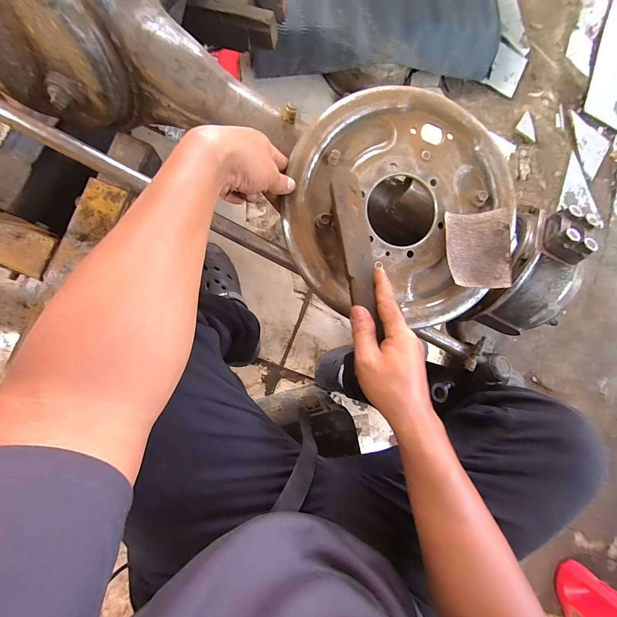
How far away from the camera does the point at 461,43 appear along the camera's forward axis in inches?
27.40

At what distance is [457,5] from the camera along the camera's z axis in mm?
663

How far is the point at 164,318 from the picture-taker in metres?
0.197

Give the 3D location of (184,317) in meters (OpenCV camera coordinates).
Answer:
(-0.090, 0.006, 0.215)

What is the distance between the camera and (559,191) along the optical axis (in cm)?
83.7

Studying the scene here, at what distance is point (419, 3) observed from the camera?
648mm

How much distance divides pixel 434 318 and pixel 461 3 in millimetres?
772

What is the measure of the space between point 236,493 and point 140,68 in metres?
0.491

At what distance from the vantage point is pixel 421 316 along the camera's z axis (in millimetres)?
379

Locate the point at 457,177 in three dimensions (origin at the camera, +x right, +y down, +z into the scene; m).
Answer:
(0.197, -0.173, 0.394)

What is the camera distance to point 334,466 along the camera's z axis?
359 millimetres

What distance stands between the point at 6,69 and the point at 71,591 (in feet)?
1.667

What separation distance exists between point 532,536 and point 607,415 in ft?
2.538

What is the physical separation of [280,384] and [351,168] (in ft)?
1.657

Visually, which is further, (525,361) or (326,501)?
(525,361)

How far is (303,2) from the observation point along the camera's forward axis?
605mm

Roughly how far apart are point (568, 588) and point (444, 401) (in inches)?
31.63

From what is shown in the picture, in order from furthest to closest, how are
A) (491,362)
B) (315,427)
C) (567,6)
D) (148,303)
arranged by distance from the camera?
(567,6) → (315,427) → (491,362) → (148,303)

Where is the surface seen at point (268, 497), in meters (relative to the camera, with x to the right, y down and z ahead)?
(-0.042, 0.196, 0.307)

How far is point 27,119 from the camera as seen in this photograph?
32.5 centimetres

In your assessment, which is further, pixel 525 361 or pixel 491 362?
pixel 525 361

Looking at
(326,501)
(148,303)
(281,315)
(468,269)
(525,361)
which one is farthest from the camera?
(525,361)
